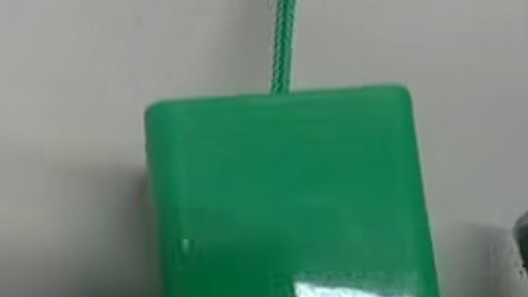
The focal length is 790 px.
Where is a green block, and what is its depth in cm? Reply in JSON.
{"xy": [287, 196], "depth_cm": 7.9}
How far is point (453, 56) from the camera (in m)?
0.109
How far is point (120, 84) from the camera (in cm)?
10.8
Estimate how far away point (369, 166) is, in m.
0.080
